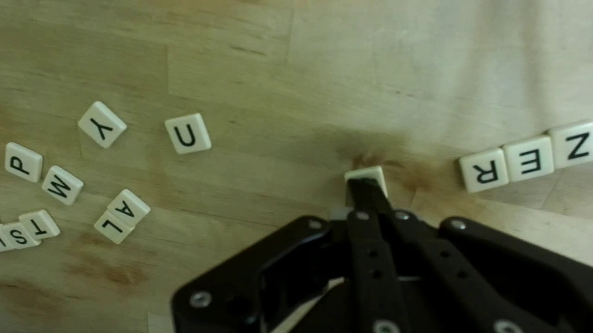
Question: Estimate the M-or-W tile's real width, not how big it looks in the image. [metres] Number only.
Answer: 0.020

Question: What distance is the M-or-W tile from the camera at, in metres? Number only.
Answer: 0.195

